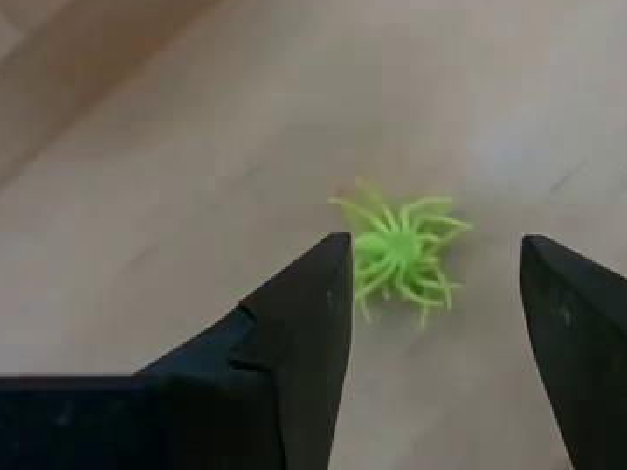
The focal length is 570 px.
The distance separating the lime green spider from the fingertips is 1 inch.
